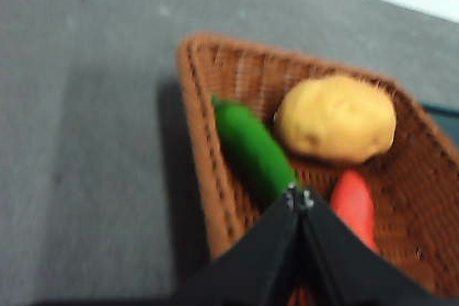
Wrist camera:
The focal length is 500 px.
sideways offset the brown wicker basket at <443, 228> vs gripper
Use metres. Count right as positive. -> +0.093
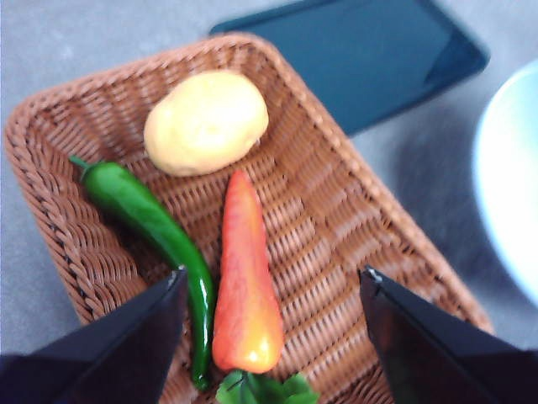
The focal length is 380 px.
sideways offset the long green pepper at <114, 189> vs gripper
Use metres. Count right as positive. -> -0.106
